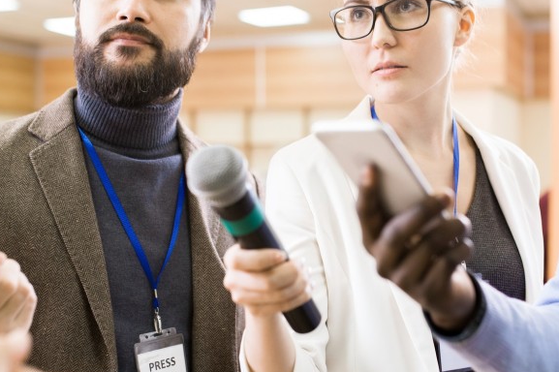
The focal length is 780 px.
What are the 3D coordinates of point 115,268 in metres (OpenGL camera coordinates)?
(-0.35, -0.18, -1.70)

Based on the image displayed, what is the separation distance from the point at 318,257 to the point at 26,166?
67 cm

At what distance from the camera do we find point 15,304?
4.03 feet

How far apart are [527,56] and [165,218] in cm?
954

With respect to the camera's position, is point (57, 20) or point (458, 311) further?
point (57, 20)

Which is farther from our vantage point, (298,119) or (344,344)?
(298,119)

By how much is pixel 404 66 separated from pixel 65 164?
78 cm

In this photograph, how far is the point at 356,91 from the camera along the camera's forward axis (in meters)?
10.7

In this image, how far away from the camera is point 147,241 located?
1779 mm

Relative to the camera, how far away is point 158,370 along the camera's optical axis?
165 centimetres

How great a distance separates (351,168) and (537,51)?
1034 cm

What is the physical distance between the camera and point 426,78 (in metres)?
1.73

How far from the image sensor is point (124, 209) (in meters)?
1.79

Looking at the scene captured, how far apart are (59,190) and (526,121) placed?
31.9ft

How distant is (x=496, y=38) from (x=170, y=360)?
318 inches

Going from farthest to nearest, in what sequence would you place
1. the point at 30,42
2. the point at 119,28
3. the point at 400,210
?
the point at 30,42 → the point at 119,28 → the point at 400,210

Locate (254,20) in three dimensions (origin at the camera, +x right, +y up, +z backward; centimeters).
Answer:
(-34, 223, -1060)

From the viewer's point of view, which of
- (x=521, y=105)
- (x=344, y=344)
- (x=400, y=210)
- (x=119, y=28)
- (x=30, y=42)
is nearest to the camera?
(x=400, y=210)

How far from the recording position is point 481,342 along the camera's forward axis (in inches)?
41.5

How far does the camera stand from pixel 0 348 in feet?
2.17

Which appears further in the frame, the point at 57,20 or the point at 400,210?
the point at 57,20

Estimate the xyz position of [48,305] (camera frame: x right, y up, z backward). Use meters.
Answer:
(-0.47, -0.24, -1.58)

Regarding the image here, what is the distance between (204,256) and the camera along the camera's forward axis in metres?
1.80
